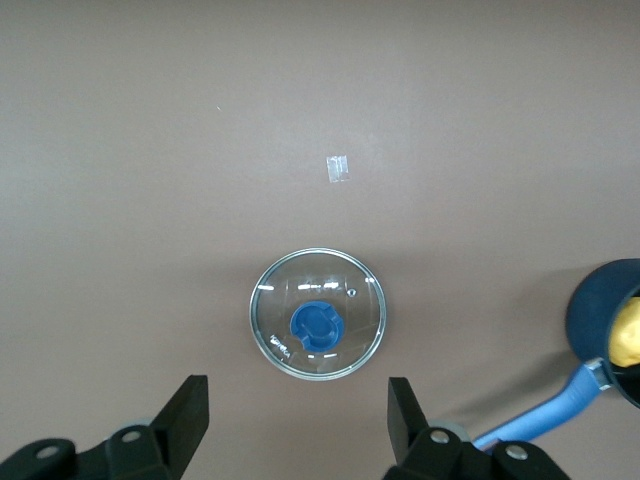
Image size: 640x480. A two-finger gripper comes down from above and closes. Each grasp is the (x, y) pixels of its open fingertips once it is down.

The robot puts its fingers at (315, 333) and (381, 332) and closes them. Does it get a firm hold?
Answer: No

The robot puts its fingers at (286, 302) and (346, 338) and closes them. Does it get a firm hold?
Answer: Yes

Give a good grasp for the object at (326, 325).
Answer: [[284, 316], [350, 321]]

